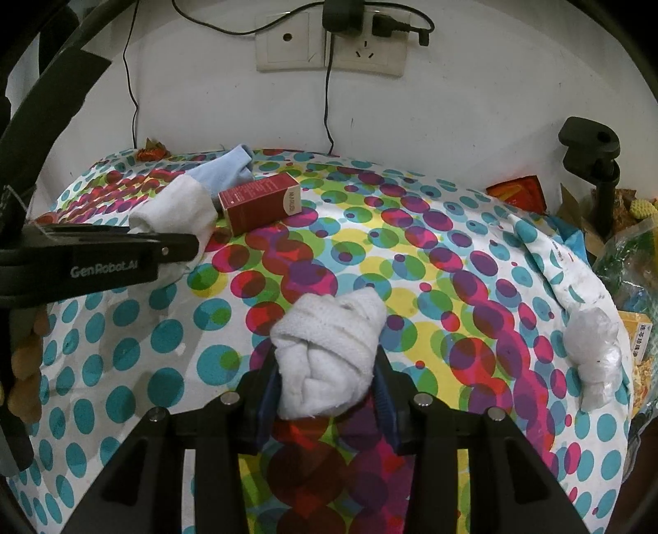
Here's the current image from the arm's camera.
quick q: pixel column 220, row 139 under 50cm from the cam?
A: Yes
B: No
A
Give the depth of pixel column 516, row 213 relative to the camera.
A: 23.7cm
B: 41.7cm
A
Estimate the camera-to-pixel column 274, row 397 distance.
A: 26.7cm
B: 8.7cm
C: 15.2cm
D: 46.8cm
B
